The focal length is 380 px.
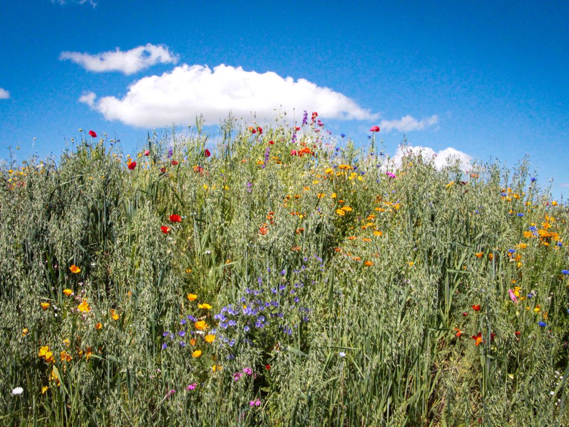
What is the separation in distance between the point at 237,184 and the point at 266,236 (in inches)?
64.9

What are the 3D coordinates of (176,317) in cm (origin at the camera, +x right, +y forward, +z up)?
(-56, 195, -54)

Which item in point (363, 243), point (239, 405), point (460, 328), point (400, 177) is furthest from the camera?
point (400, 177)

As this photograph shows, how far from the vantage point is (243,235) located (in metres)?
2.63

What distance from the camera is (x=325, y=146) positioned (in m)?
6.71

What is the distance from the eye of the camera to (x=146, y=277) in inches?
77.9

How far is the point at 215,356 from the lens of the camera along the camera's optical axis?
7.21 feet

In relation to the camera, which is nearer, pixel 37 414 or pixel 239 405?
pixel 239 405

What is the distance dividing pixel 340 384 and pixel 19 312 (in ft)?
6.58

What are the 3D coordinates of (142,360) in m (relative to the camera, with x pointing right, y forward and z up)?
(-0.67, 1.78, -0.69)

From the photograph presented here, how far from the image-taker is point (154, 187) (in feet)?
12.3

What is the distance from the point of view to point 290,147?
21.8ft

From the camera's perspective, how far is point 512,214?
12.1 feet

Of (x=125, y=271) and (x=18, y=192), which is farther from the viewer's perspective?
(x=18, y=192)

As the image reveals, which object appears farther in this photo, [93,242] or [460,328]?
[93,242]

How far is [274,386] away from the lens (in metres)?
2.02

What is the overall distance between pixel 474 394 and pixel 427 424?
391 mm

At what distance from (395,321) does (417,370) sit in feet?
1.09

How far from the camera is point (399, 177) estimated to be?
472 cm

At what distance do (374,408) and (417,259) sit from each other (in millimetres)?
1295

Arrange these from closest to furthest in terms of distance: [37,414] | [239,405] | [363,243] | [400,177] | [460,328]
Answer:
[239,405], [37,414], [460,328], [363,243], [400,177]

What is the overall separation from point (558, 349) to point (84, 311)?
3035 mm

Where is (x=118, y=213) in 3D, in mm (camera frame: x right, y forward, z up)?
(-1380, 3148, 2)
